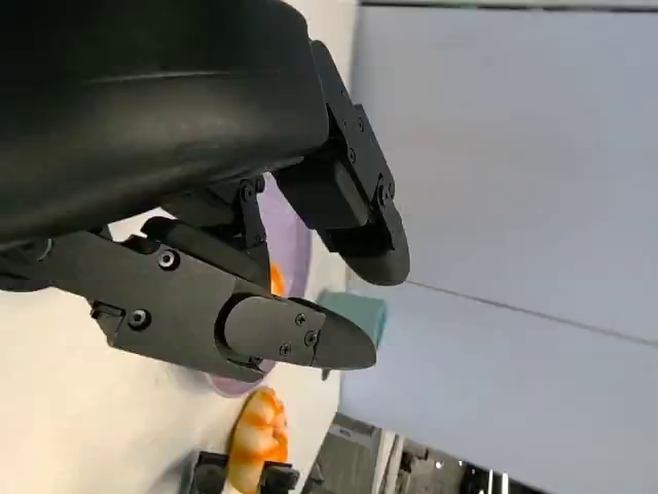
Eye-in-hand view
The real-world distance between point (x=536, y=178) and point (x=583, y=26) is approximately 6.9 inches.
The real-world distance between point (x=279, y=365) and point (x=319, y=242) is approximately 6.8 inches.
The real-world distance between point (x=557, y=33) and point (x=558, y=341) is approximately 16.6 inches.
Measured from the camera, point (x=536, y=178) is 20.6 inches away.
Point (x=557, y=33) has a depth from the camera of 17.7 inches.
In this photo, of point (x=422, y=286) and point (x=279, y=365), the one closer to the camera is point (x=279, y=365).
Taking point (x=583, y=26) as the reference, point (x=558, y=341) is farther away by 6.6 inches.
